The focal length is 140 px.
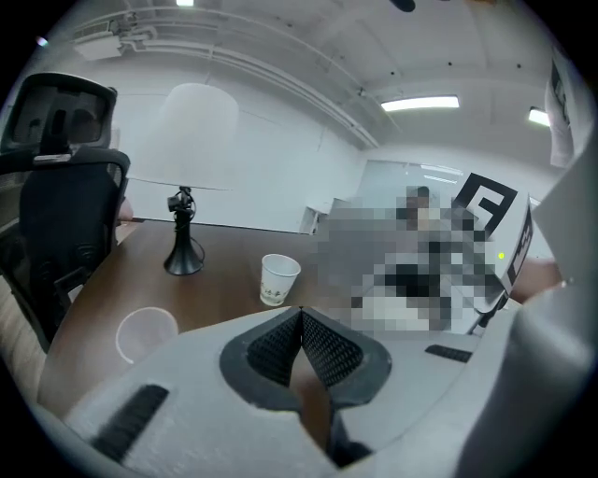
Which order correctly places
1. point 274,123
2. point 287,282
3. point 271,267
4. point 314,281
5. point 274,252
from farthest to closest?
point 274,123, point 274,252, point 314,281, point 271,267, point 287,282

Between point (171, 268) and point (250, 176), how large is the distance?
244.4 centimetres

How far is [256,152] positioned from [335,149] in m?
1.784

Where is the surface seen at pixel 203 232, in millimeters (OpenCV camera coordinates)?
(-344, -20, 456)

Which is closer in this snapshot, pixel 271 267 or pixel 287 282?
pixel 287 282

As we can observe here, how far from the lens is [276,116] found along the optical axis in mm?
2050

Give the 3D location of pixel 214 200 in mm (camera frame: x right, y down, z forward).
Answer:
(-1440, -660, 2180)

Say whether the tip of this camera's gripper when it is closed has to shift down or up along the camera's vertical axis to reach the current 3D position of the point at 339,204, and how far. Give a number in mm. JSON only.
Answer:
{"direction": "up", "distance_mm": 142}

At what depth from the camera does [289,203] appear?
2863mm

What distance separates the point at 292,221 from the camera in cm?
306.1

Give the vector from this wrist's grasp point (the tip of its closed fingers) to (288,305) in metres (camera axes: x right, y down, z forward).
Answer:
(-0.028, 0.089, 0.168)

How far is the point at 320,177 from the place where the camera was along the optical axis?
9.603 ft

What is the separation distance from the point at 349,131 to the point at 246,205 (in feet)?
9.856

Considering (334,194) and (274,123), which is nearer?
(274,123)

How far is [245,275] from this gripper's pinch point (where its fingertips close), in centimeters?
25.9

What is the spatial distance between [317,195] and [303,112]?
176.8 centimetres

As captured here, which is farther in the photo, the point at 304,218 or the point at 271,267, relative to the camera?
the point at 304,218

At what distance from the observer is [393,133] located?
2.438 m

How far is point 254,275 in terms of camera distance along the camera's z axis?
338 millimetres

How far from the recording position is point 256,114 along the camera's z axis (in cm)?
190.0

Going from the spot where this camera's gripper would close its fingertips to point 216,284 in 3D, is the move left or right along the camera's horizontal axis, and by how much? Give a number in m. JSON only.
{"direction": "left", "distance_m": 0.182}

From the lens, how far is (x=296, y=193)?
111.76 inches

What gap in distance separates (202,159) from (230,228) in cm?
44.0

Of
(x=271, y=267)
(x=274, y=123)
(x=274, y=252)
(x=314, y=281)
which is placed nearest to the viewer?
(x=271, y=267)

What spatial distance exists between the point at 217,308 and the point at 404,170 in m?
3.541

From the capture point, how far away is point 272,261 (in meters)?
0.286

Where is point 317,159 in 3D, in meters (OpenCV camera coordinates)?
(0.408, -1.681, 2.732)
